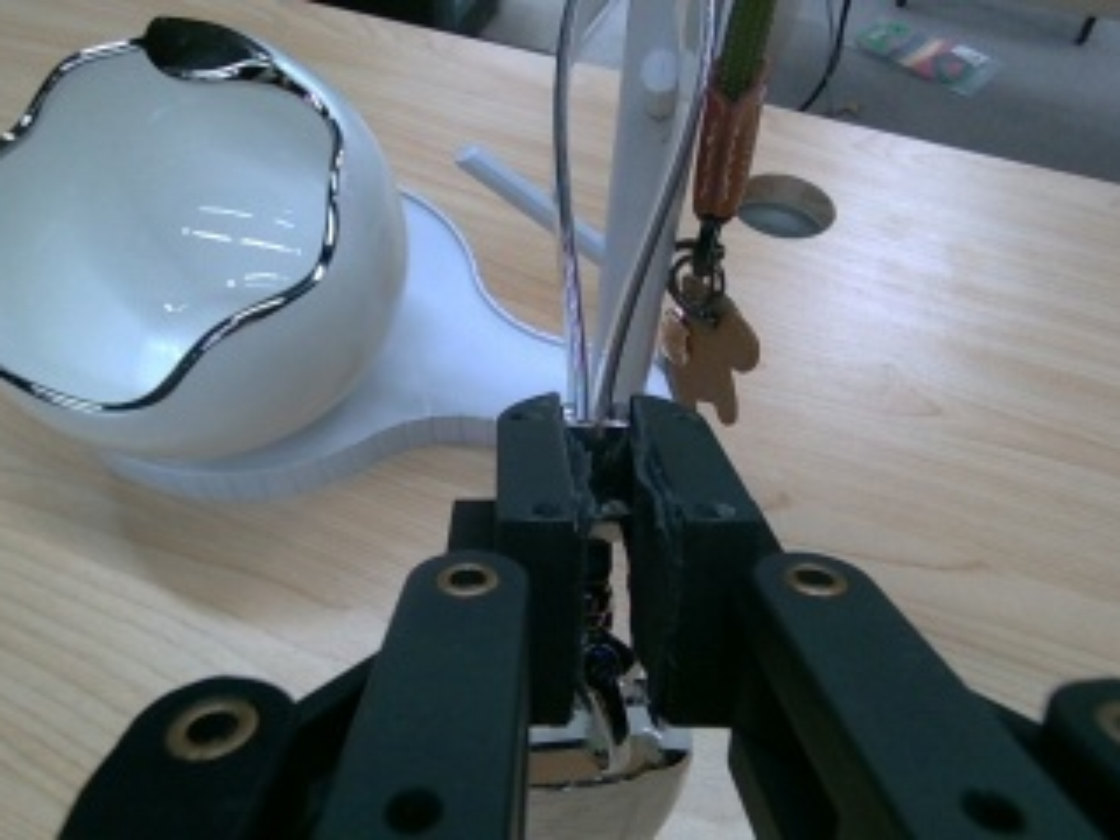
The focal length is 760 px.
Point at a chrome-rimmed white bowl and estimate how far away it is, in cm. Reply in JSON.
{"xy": [173, 225], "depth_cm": 27.1}
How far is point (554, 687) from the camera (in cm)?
8.1
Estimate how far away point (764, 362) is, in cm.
30.2
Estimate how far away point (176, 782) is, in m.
0.053
